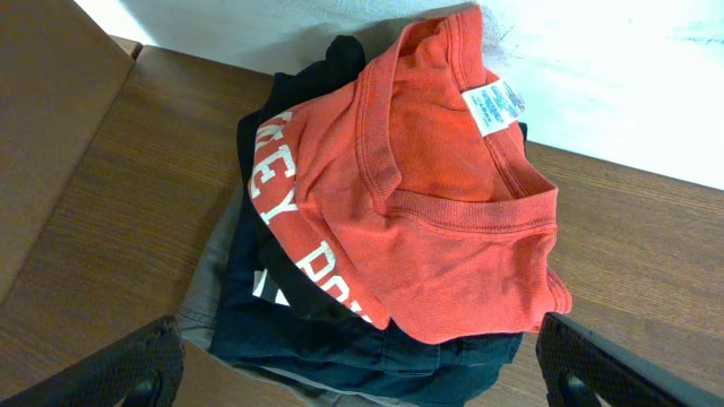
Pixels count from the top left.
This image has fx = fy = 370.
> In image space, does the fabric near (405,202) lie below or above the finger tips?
Above.
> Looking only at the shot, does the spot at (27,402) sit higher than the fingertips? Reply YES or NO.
NO.
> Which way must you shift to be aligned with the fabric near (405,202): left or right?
Right.
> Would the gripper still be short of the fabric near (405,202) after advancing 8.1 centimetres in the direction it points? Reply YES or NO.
YES.
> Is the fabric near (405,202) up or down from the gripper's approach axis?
Down.
